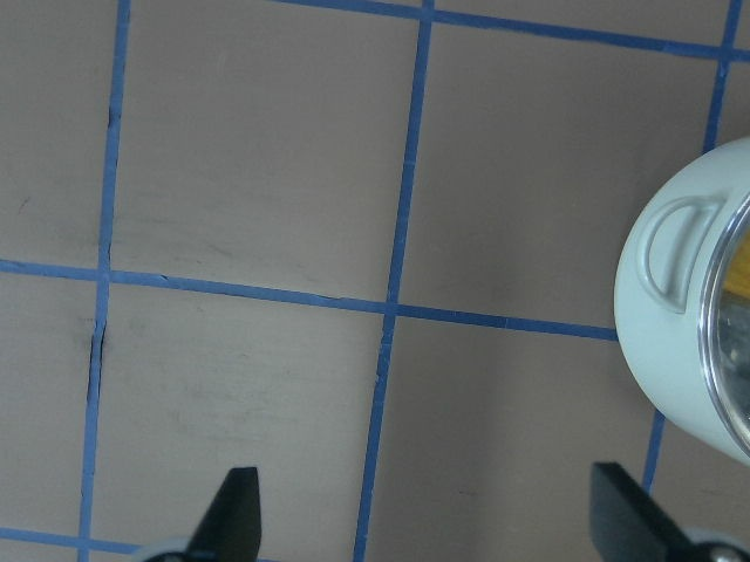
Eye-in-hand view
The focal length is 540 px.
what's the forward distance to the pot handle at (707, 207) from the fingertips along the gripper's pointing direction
about 18.8 cm
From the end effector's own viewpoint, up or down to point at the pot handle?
up
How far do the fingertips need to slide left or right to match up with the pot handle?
19.4 cm right
